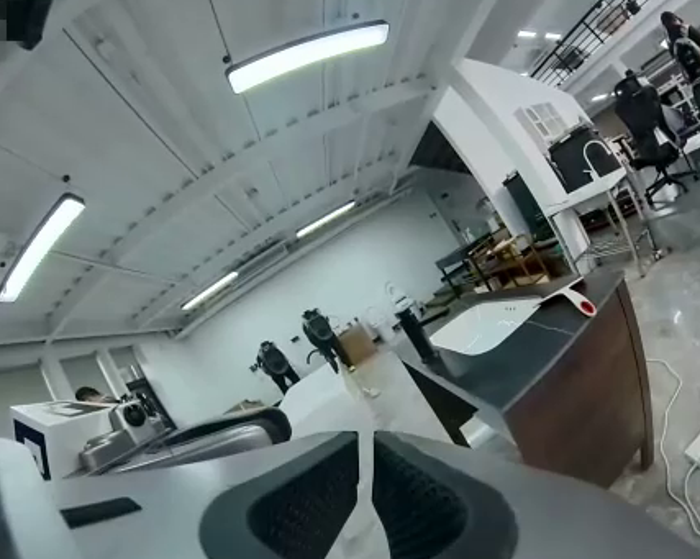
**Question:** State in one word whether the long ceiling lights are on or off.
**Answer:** On

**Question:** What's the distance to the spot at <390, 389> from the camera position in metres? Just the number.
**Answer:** 2.53

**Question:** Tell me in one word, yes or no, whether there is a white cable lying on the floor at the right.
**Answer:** Yes

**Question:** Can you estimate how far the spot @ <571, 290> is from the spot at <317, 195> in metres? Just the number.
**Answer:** 4.20

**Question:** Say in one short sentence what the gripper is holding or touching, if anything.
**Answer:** The gripper seems to be holding a pale, slender object between its dark pads.

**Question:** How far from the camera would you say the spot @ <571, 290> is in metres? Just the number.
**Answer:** 0.46

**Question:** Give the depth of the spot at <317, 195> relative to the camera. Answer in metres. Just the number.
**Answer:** 4.25

